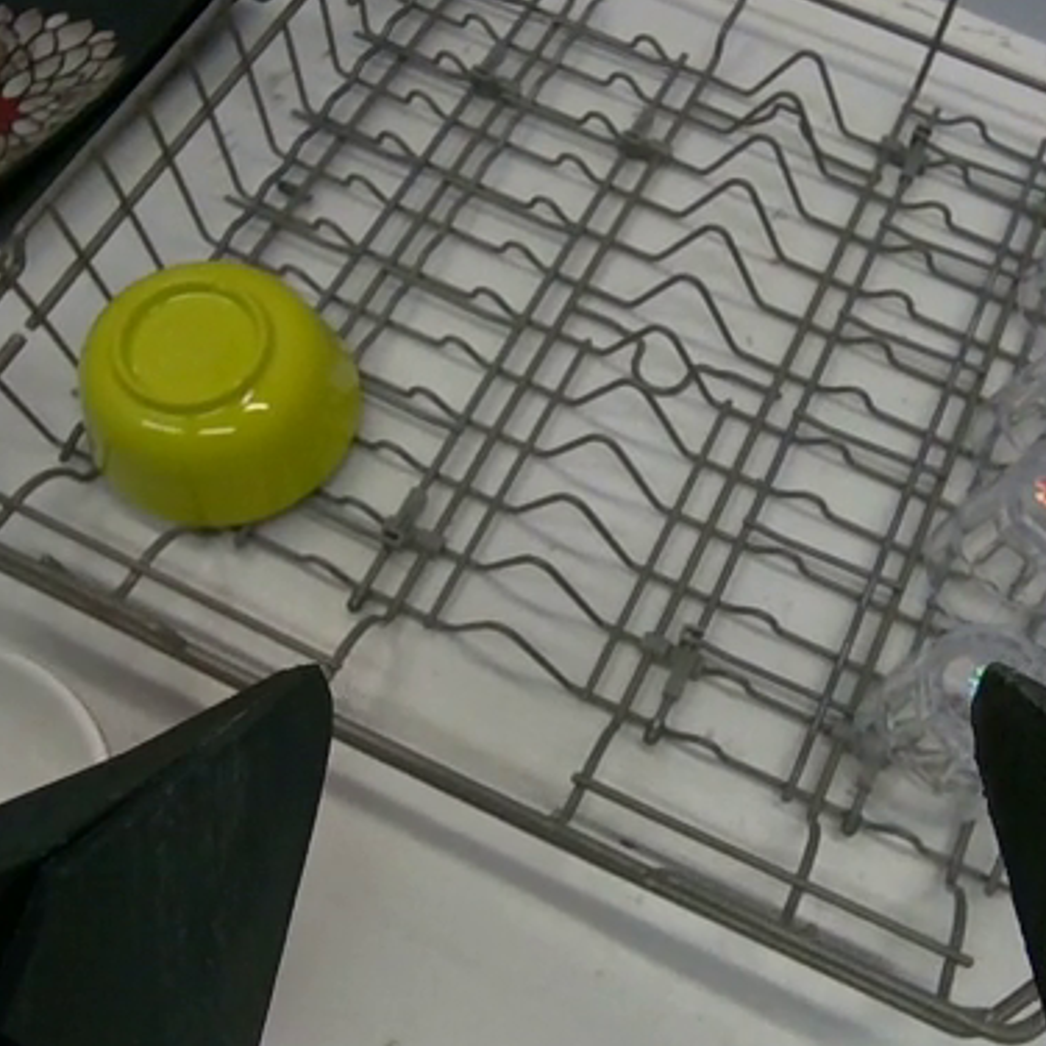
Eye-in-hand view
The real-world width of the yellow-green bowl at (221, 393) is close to 0.103 metres.
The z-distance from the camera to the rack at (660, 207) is 0.528 metres.
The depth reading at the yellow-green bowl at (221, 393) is 0.410 metres.
